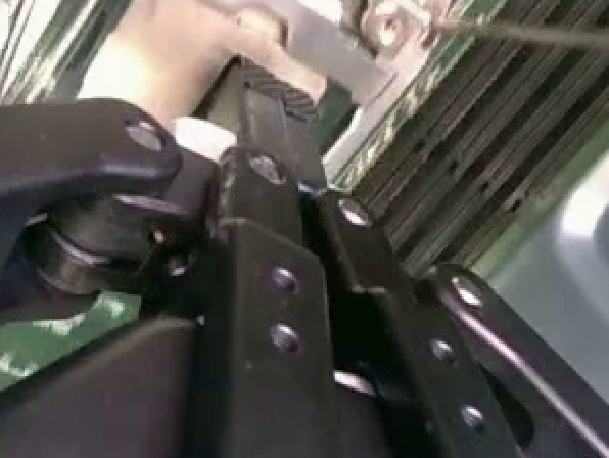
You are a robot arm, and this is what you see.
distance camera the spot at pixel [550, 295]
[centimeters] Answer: ~19.9 cm.
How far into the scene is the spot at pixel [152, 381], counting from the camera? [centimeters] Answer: ~8.2 cm.
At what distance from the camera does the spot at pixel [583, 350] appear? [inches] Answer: ~7.4 in.
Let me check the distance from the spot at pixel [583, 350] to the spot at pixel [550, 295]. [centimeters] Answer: ~1.7 cm.
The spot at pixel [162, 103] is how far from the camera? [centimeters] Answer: ~15.9 cm.
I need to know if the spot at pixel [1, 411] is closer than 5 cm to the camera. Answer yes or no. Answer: No.
